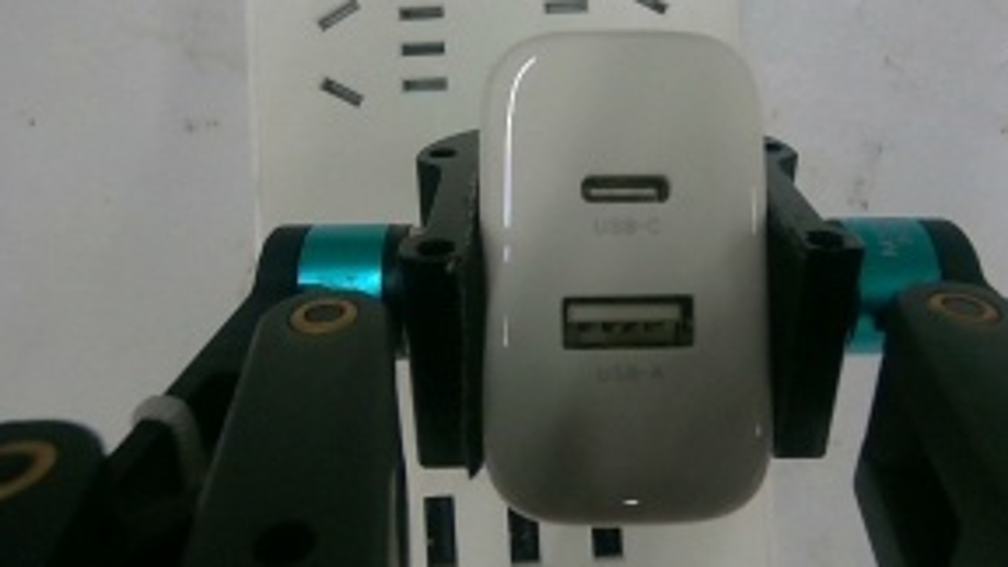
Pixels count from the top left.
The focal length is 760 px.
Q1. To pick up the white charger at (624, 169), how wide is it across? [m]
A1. Probably around 0.033 m.

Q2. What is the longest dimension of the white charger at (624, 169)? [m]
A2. Roughly 0.060 m at its longest.

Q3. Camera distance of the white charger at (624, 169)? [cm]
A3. I'd say 9.2 cm.

